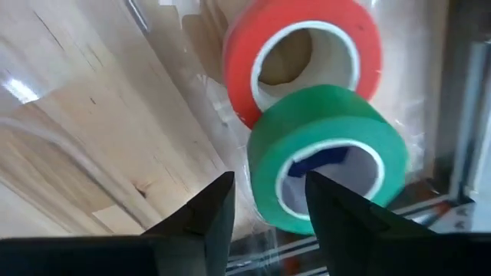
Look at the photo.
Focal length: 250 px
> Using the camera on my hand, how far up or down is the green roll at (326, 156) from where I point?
1.0 centimeters up
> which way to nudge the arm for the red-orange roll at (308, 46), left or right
right
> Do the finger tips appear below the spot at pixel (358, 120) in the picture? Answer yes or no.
yes
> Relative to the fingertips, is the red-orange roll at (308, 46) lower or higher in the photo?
higher
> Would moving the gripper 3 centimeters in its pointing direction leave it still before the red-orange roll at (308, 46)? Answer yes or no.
yes
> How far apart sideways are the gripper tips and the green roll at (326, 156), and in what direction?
2.3 centimeters right
